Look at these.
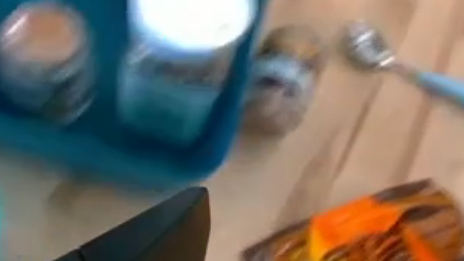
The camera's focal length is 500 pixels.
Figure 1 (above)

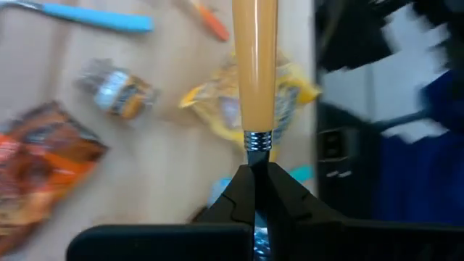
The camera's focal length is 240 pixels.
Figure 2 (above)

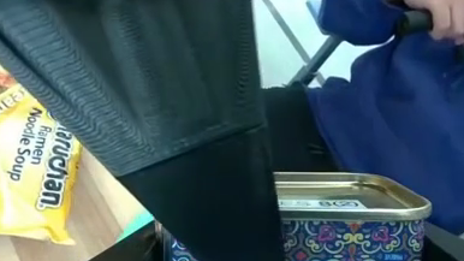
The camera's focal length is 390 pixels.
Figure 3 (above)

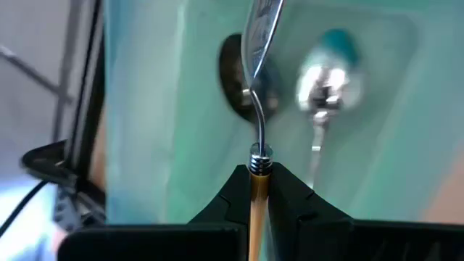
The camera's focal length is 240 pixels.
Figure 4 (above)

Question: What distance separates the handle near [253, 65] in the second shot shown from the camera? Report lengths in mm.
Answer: The camera is 85 millimetres from the handle near [253, 65] in the second shot shown.

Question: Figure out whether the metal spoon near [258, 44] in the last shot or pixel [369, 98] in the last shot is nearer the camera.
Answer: The nearer one is the metal spoon near [258, 44] in the last shot.

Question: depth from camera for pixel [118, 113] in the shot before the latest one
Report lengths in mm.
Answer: 64 millimetres.

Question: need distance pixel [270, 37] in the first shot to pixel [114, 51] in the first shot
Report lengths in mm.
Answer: My estimate is 91 millimetres.

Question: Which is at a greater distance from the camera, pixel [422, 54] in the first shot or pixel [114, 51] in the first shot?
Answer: I'd go with pixel [422, 54] in the first shot.

